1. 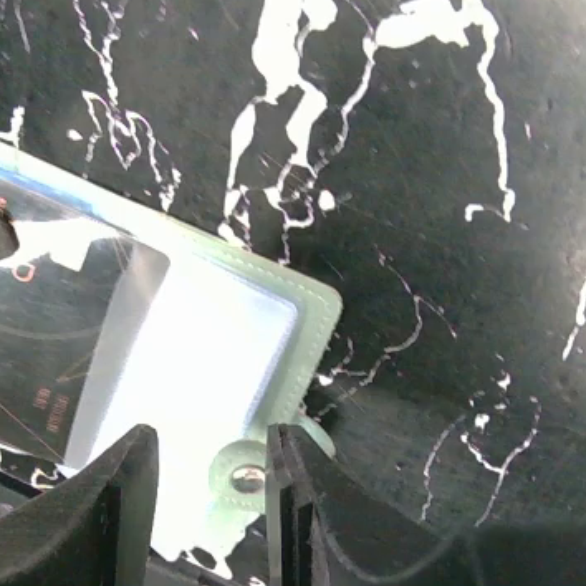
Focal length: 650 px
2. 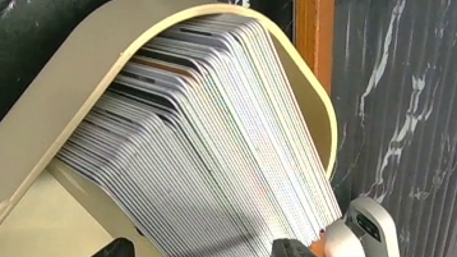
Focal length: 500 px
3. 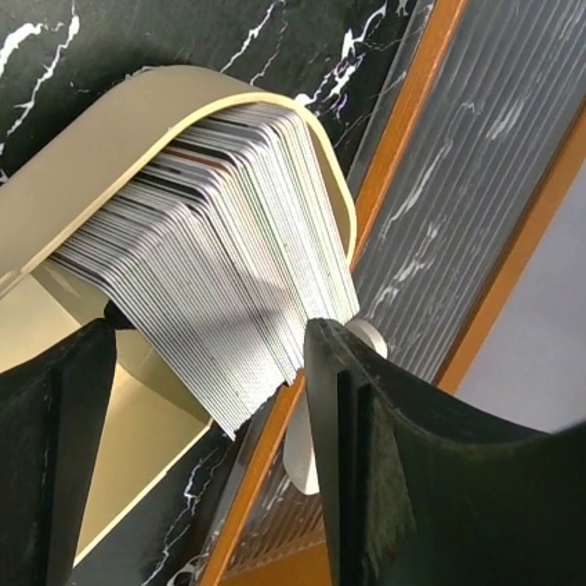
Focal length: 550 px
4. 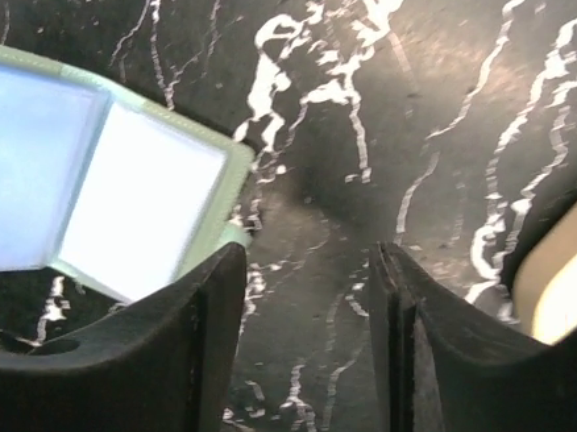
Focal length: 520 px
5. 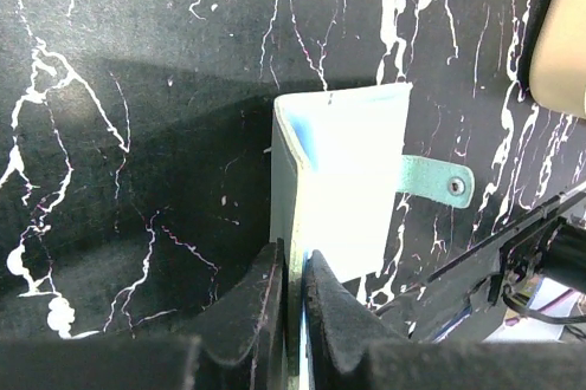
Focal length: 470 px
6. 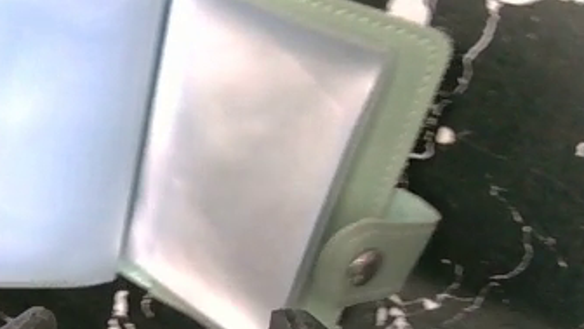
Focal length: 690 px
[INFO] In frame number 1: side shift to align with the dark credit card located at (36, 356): left 0.057 m
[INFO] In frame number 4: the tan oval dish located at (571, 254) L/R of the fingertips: right
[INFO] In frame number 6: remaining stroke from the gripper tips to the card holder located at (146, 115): 0.066 m
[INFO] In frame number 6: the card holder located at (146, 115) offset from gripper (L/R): left 0.005 m
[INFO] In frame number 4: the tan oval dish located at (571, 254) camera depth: 0.225 m
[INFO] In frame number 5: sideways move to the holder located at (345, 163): right 0.021 m
